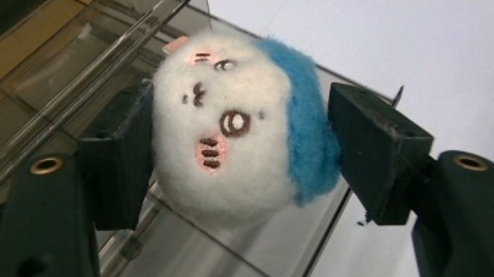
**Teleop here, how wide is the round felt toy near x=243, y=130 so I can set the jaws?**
roughly 5.5 cm

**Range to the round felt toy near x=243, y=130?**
Looks like 9.0 cm.

